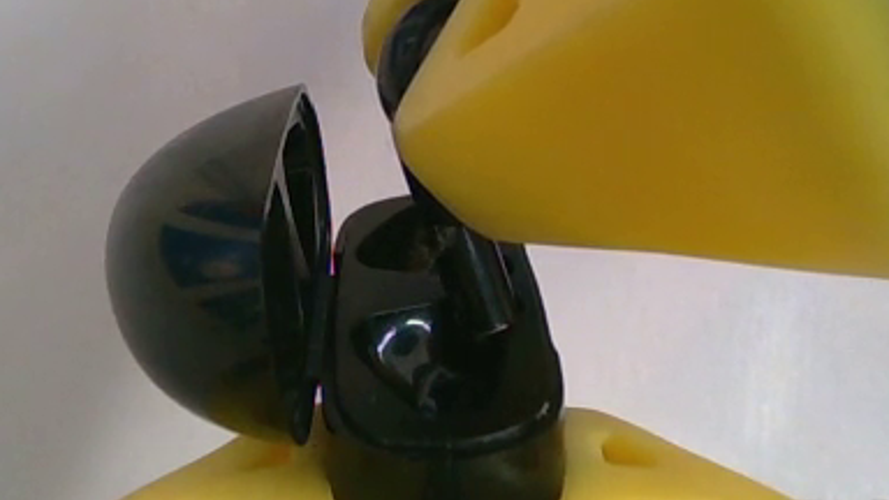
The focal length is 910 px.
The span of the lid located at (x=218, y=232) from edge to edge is 21 mm.
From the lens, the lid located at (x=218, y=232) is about 76 mm away.
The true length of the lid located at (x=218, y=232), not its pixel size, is 30 mm.
